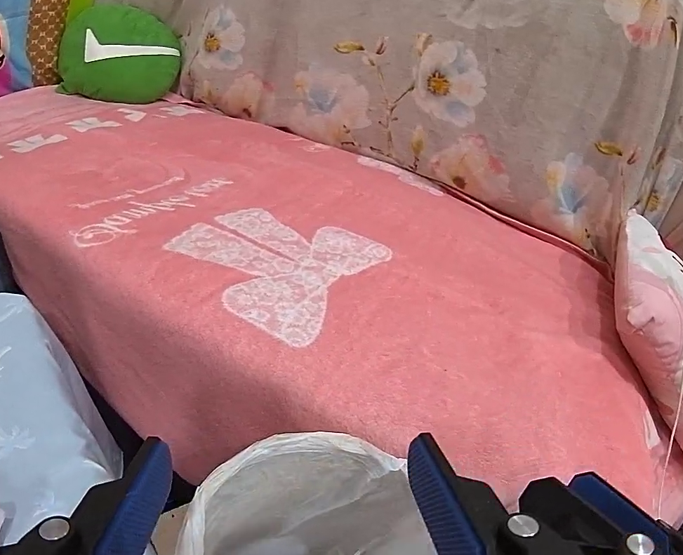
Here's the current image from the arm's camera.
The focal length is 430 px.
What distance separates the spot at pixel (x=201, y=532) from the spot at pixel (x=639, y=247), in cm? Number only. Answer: 77.4
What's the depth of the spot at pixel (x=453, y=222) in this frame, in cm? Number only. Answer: 78.9
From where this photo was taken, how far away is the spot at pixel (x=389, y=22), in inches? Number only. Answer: 31.2
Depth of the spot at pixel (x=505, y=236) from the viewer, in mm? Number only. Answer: 819
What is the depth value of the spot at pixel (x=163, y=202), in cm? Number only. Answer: 56.8
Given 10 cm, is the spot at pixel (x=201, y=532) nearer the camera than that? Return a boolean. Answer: False
